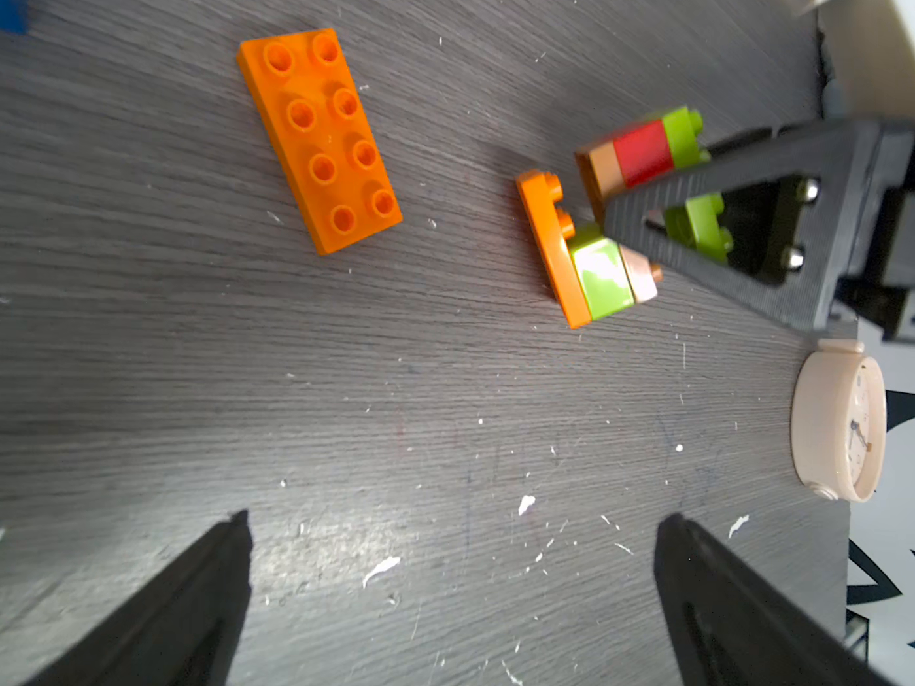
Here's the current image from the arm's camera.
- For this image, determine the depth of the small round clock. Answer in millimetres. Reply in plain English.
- I'd say 367 mm.
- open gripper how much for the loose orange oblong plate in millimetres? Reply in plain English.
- The loose orange oblong plate: about 32 mm.
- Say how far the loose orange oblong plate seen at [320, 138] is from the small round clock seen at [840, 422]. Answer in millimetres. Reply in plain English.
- They're about 456 mm apart.
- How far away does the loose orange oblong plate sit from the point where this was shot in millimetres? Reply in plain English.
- Somewhere near 143 mm.
